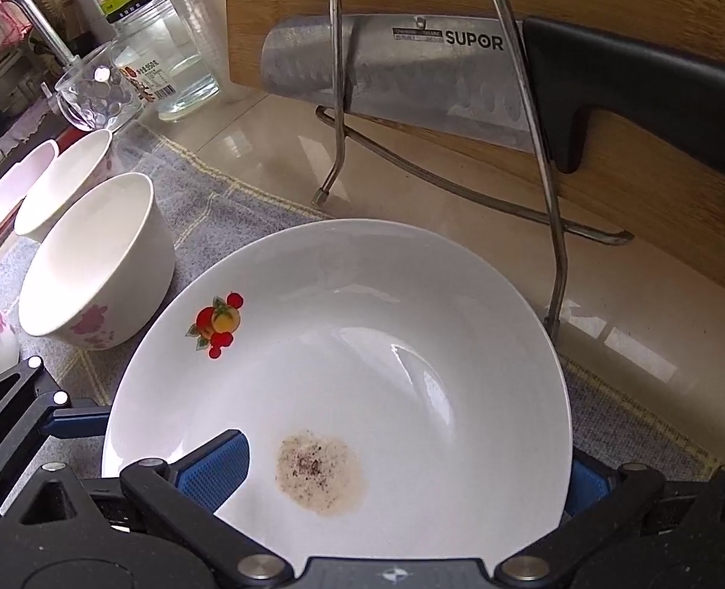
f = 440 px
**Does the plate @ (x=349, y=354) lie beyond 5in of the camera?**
Yes

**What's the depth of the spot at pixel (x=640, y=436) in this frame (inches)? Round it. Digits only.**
5

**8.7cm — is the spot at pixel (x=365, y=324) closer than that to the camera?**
No

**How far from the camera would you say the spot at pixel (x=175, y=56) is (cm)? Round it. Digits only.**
34

